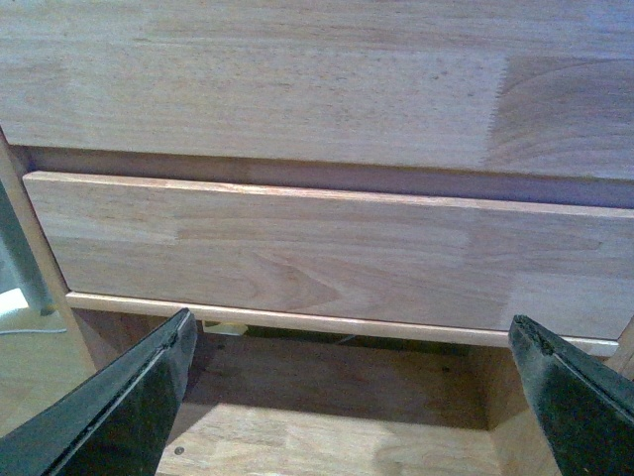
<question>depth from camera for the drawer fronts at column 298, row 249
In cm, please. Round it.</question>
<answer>I'd estimate 32 cm.</answer>
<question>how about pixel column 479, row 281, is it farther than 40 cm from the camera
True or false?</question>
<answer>false</answer>
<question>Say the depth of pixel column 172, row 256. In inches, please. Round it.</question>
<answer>Approximately 13 in.</answer>
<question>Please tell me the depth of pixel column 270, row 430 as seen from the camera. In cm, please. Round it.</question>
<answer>58 cm.</answer>
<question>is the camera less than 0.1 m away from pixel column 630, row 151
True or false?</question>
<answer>false</answer>
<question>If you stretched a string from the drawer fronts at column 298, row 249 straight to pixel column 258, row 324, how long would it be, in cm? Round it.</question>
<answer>About 9 cm, straight-line.</answer>
